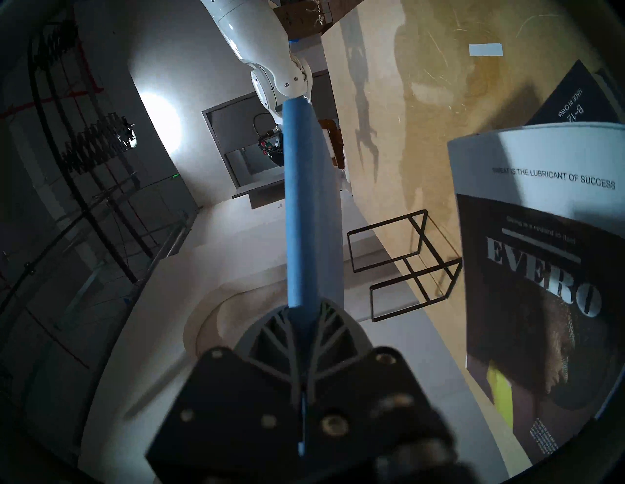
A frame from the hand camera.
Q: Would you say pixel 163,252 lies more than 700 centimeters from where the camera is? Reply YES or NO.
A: NO
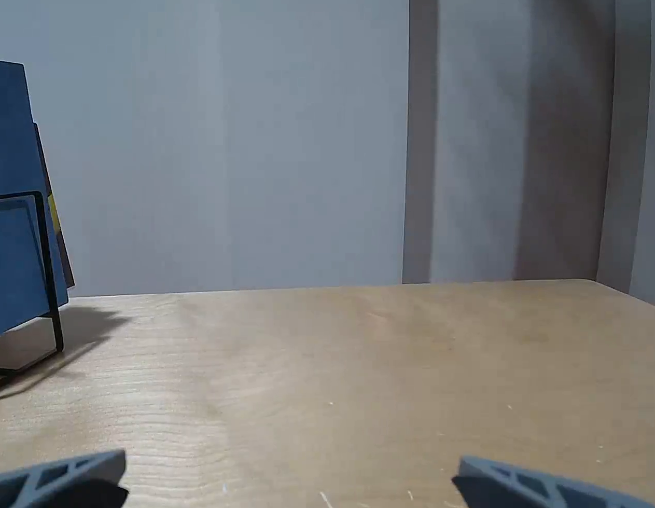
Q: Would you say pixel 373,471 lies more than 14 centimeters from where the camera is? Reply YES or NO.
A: YES
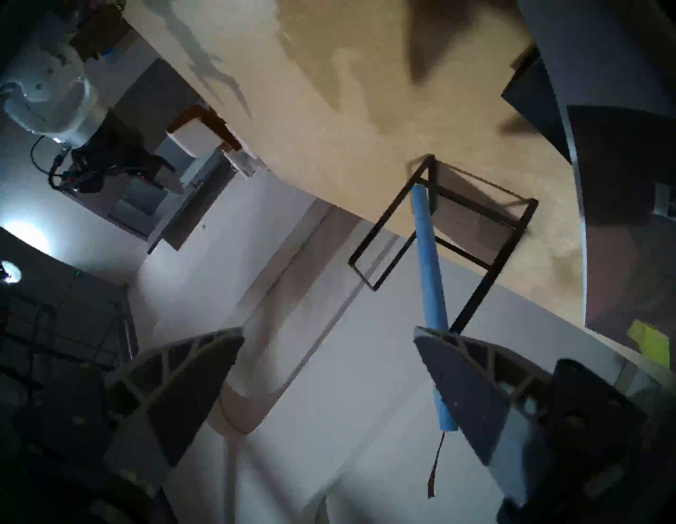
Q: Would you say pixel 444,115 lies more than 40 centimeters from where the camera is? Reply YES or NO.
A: NO
